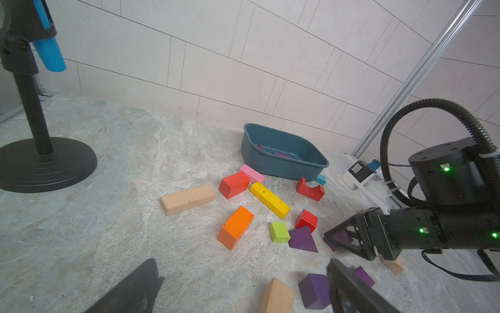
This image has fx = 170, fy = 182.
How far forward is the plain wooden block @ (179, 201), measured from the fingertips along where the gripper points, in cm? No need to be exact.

17 cm

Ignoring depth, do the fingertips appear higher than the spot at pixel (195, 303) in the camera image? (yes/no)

yes

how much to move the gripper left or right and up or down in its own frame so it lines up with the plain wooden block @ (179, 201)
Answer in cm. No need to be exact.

11 cm left, 10 cm down

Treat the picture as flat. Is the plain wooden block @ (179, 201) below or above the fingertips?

above

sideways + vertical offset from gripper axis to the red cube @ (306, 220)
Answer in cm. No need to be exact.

12 cm right, 17 cm down

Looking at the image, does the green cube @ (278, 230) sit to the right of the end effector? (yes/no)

yes

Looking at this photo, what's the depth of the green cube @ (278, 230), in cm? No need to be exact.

32 cm

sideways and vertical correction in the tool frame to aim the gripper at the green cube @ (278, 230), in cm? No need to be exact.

6 cm right, 16 cm down

